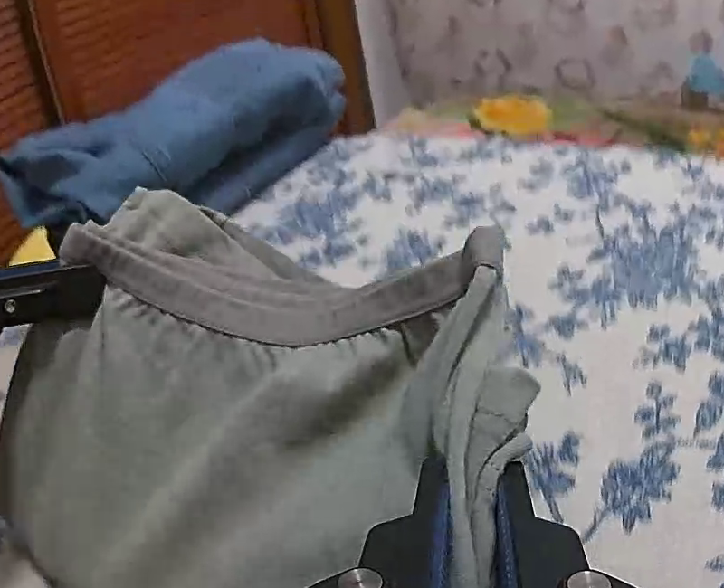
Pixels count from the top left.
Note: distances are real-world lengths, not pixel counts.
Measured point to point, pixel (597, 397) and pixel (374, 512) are 11.4 centimetres apart.
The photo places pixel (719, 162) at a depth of 34.3 centimetres.
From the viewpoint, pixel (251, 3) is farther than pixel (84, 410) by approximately 95.8 centimetres.
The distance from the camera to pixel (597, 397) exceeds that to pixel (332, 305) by 2.8 centimetres.
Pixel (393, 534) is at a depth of 8.9 centimetres.
